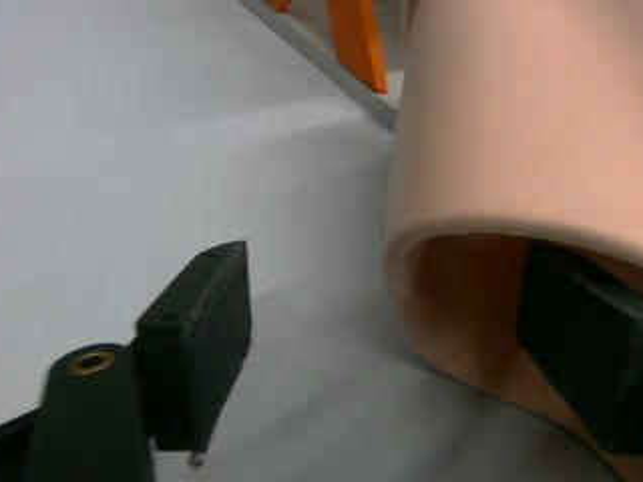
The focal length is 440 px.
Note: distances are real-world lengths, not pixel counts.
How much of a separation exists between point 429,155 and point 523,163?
0.020 metres

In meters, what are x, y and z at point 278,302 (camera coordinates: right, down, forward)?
(-0.014, 0.020, 0.145)

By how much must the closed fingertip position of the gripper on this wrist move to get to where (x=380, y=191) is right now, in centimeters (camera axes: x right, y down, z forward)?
(1.0, -2.9, 7.7)

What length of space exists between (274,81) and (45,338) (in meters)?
0.172

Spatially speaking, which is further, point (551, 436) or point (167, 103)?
point (167, 103)

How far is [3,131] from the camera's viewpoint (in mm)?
190

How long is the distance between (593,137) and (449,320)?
6.3cm

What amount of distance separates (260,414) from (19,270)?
0.092 meters

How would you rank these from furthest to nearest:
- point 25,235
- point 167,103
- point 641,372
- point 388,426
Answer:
point 167,103, point 25,235, point 388,426, point 641,372

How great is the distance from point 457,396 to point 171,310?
0.305 ft

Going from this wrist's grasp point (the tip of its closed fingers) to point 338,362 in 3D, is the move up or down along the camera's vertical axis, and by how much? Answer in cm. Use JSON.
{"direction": "down", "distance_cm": 2.9}

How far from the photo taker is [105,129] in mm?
199

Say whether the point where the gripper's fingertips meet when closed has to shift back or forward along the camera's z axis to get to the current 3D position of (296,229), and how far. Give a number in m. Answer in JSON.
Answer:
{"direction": "forward", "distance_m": 0.056}

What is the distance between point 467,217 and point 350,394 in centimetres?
7.6

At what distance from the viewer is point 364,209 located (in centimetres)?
18.0

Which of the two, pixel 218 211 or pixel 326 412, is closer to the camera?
pixel 326 412

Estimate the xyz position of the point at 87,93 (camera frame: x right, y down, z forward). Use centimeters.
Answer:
(-11.2, -7.1, 21.6)

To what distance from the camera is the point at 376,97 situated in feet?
0.731

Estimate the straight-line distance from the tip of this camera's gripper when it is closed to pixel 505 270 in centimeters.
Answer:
4.1

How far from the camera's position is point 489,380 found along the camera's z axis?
126mm

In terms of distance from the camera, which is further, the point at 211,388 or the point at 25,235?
the point at 25,235

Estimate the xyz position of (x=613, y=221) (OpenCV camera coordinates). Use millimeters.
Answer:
(44, -3, 62)

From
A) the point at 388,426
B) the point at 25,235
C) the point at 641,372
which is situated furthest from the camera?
the point at 25,235

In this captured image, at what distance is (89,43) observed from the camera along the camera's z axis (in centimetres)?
25.0

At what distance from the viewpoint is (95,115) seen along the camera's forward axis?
205 mm

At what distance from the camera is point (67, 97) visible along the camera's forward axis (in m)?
0.213

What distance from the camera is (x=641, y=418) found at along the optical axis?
0.065 meters
